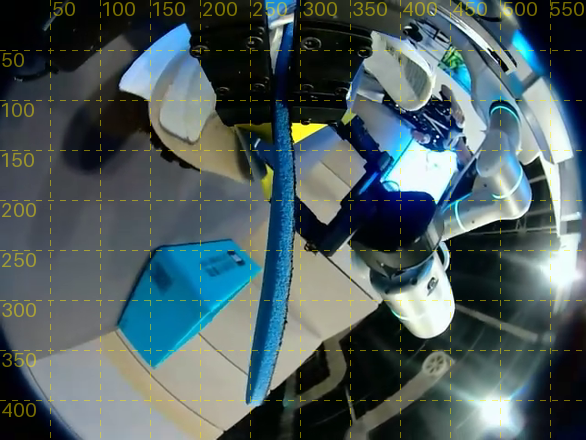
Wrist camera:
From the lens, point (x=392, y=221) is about 14 cm away.
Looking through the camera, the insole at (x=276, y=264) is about 7 cm away.
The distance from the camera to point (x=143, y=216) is 21 cm.
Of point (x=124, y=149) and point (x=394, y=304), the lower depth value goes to point (x=124, y=149).
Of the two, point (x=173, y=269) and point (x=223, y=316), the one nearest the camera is point (x=173, y=269).
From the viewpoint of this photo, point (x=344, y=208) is 17 cm away.
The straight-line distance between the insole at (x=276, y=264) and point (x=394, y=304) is 21 cm.
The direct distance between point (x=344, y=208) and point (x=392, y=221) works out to 5 cm.
